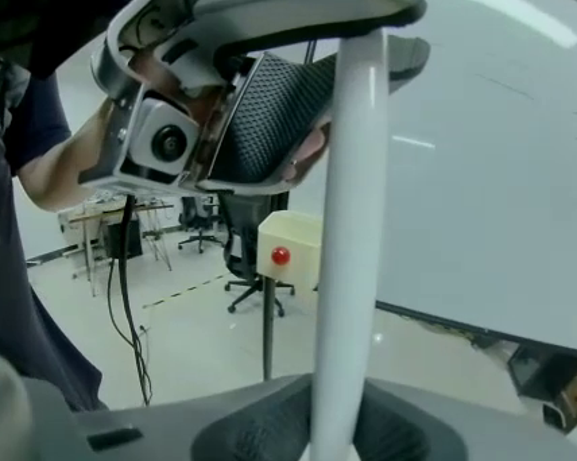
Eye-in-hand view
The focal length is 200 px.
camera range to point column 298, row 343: 1327 millimetres.
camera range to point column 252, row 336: 1359 millimetres.
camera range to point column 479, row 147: 251 millimetres.
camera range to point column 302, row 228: 352 millimetres.
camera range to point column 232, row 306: 1626 millimetres.
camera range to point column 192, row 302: 1709 millimetres.
